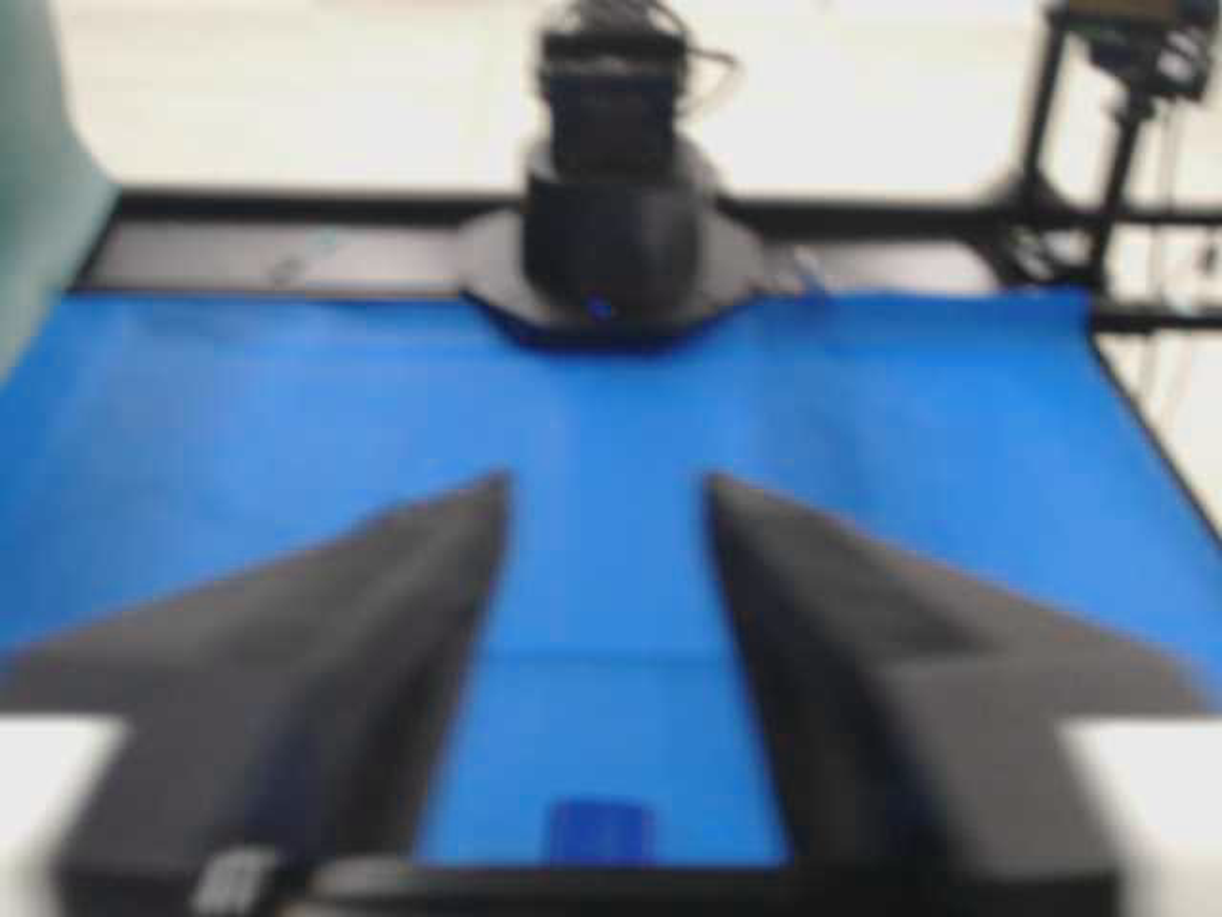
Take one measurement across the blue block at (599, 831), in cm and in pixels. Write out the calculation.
True span ≈ 3.7 cm
Opposite edges: (547, 831), (653, 831)
Span in the image = 653 − 547 = 106 px
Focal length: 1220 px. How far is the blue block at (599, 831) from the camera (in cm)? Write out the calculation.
Distance from the camera = focal length × true span ÷ span in the image = 1220 × 3.7 ÷ 106 = 42.6 cm
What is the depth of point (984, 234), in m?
0.898
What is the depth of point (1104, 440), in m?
0.676
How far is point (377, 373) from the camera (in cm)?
72.6
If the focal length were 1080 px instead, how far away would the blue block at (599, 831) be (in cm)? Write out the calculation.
Distance from the camera = focal length × true span ÷ span in the image = 1080 × 3.7 ÷ 106 = 37.7 cm
